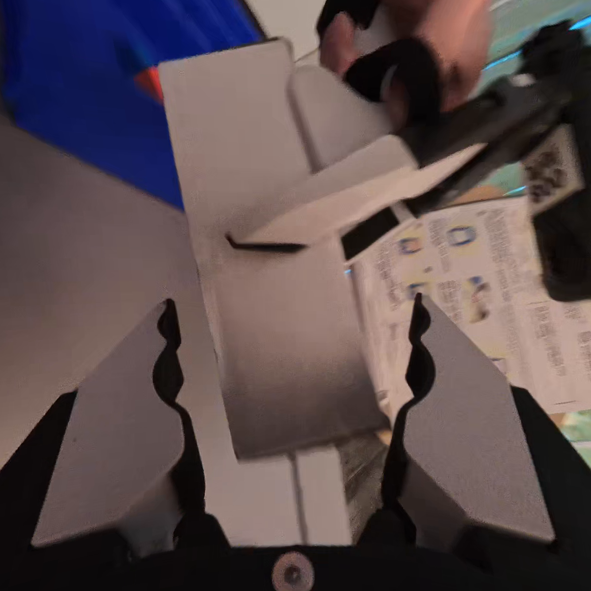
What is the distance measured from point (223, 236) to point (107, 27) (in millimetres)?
364

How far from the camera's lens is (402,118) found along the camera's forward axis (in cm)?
14.1

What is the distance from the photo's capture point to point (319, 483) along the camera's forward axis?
526 mm

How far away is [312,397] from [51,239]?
23.7 cm

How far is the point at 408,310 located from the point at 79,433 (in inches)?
17.11

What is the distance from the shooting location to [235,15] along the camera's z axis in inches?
16.07

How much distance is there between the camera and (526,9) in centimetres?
292.2

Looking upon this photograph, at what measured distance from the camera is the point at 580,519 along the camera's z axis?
0.06m

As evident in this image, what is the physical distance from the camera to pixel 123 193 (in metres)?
0.33

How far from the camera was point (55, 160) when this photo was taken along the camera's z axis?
10.89 inches

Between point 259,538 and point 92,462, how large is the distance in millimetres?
381

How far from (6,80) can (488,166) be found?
282mm

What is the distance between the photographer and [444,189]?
0.18 m

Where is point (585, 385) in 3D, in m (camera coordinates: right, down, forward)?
(0.352, 0.112, 0.422)

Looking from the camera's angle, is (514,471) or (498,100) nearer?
(514,471)

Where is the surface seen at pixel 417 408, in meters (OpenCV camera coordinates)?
(0.028, 0.026, 0.080)

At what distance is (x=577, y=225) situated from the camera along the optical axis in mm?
166

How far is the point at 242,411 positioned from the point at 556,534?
0.276 ft

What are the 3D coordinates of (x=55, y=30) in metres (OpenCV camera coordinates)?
(-0.192, -0.209, 0.308)
